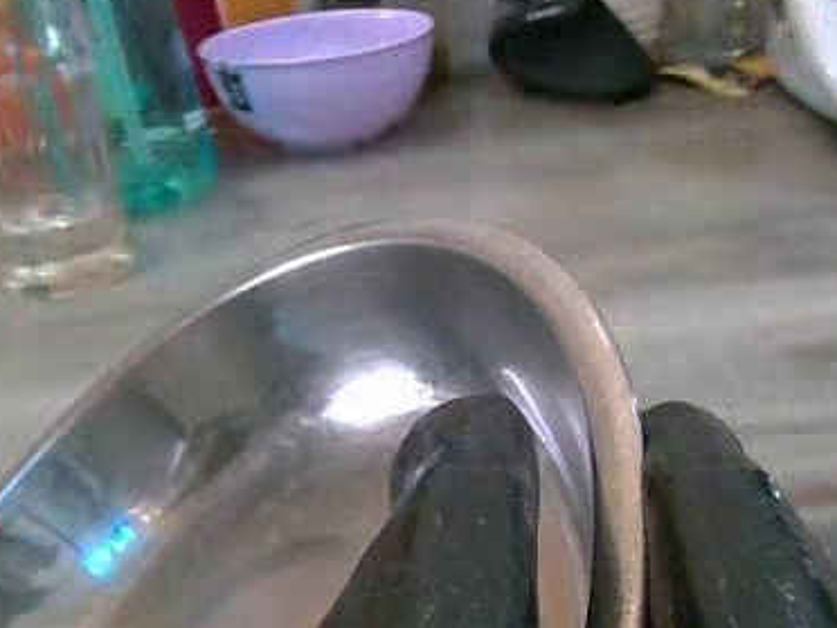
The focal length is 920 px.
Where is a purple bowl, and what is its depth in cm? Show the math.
Pixel: (318, 82)
Edges: (216, 92), (429, 68)
Size in the image = √((429 - 216)² + (92 - 68)²) = 214 px
Real size ≈ 12.2 cm
Distance from the camera = focal length × real size / size in the image = 920 × 12.2 / 214 = 52.4 cm
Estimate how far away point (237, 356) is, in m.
0.185
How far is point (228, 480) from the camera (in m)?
0.186
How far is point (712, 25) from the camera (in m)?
0.623
